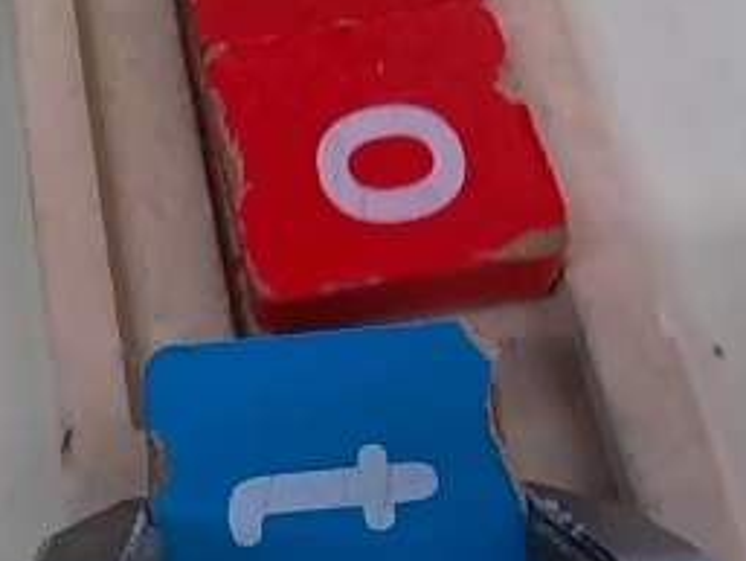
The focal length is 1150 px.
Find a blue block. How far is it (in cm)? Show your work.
Pixel: (335, 504)
Opposite edges: (161, 533), (517, 498)
Apparent span = √((517 − 161)² + (533 − 498)²) = 358 px
True span ≈ 2.9 cm
Depth = focal length × true span / apparent span = 1150 × 2.9 / 358 = 9.3 cm
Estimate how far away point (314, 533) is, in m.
0.094
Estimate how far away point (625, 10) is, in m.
0.128
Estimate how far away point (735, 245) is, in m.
0.117
